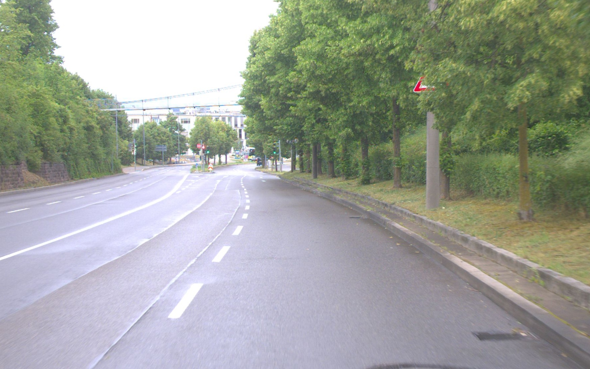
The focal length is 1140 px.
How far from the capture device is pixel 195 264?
16.2 metres

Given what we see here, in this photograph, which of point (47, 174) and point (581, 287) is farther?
point (47, 174)

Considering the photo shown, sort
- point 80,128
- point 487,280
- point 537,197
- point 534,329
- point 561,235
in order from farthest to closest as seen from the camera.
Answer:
point 80,128 → point 537,197 → point 561,235 → point 487,280 → point 534,329

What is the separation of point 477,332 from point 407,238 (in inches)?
463

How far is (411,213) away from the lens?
26788 mm

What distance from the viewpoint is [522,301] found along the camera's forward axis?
37.1ft

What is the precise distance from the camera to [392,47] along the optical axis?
2558cm

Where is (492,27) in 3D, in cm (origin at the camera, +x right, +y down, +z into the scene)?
(284, -223, 1631)

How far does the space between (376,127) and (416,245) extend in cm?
2469

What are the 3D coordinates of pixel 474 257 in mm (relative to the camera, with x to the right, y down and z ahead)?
(2535, 1026, 16115)

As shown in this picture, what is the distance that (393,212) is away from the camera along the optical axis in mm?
29329

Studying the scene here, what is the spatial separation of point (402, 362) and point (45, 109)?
58472 mm

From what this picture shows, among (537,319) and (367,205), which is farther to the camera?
(367,205)

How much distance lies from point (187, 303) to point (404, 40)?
47.9 feet

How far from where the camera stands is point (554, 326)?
9.72m

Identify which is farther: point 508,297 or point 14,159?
point 14,159

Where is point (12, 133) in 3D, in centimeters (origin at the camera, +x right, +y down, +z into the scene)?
(-1244, -225, 5020)

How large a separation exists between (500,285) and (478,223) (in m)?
7.40

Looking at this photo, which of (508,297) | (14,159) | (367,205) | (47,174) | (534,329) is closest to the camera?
(534,329)

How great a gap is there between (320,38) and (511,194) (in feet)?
69.5

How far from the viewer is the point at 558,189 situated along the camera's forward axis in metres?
19.4

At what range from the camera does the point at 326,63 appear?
35834mm

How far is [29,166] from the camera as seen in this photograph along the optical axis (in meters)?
54.9
